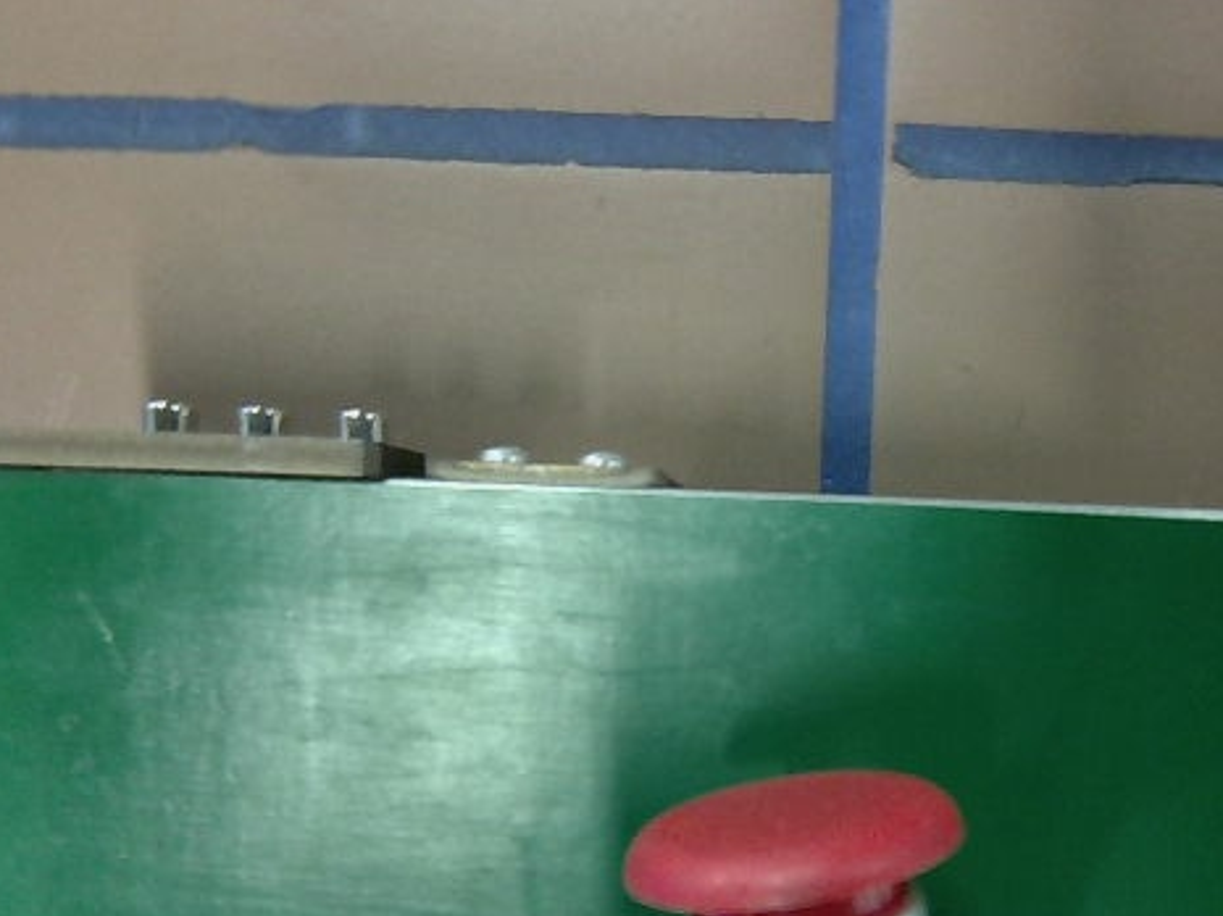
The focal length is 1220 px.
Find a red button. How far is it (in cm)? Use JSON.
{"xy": [787, 848], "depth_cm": 13.5}
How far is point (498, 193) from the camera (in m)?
0.24
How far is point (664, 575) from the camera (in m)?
0.18
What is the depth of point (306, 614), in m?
0.18
